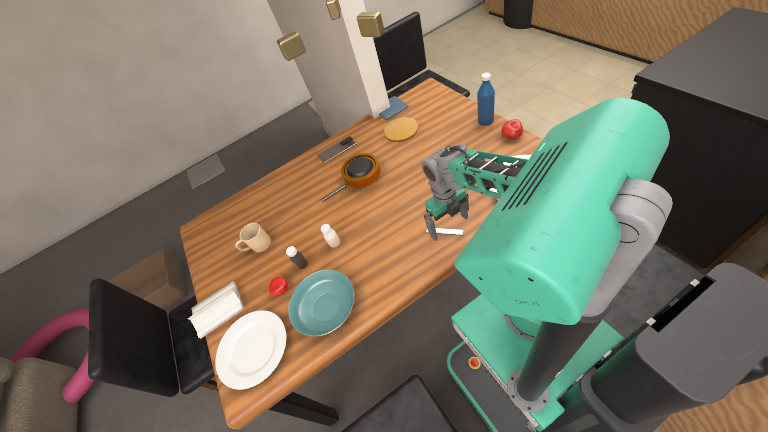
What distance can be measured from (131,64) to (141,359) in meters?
2.298

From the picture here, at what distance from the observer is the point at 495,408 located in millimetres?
1253

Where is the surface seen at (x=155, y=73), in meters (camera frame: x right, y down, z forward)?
(-1.783, -1.112, 2.588)

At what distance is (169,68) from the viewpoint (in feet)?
8.582

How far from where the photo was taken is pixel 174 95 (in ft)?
9.001

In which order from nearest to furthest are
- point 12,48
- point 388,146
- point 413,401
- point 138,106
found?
point 413,401
point 388,146
point 12,48
point 138,106

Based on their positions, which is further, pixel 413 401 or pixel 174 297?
pixel 174 297

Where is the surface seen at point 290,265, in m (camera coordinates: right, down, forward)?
(-0.346, 0.183, 1.227)

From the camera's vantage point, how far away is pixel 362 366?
1.702 m

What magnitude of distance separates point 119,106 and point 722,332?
3.456m

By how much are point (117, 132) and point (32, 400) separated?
193.4cm

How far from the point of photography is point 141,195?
10.051 feet

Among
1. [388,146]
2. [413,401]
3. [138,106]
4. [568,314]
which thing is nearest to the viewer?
[568,314]

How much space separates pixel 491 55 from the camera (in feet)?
10.138

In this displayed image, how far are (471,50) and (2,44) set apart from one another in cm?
348.1

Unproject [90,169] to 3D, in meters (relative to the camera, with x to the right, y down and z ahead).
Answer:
(-2.427, -0.384, 2.743)

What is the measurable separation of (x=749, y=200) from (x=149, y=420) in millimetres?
2890

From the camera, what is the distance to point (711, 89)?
114.5 centimetres

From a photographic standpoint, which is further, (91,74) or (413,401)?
(91,74)

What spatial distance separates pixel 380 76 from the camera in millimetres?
1519

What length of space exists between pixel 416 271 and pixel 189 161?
289.8 cm

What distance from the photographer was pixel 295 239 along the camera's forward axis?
1.296 m

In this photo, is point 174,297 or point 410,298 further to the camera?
point 174,297
